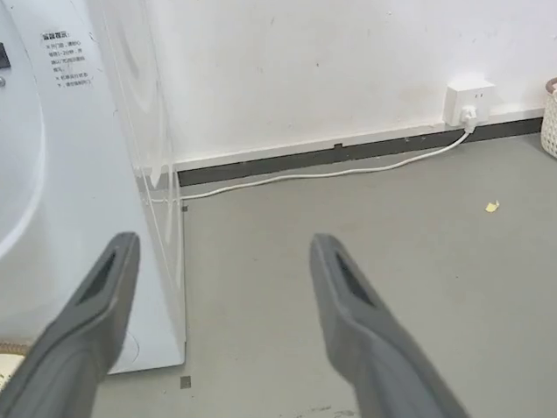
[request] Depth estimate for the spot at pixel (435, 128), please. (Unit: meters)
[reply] 1.102 meters
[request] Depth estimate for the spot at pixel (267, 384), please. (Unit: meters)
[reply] 0.619 meters
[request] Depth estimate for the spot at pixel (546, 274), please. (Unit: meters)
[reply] 0.787 meters
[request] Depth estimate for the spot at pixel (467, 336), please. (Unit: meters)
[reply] 0.687 meters
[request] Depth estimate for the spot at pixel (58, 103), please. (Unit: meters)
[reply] 0.363 meters
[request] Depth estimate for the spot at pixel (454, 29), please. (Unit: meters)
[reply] 0.986 meters
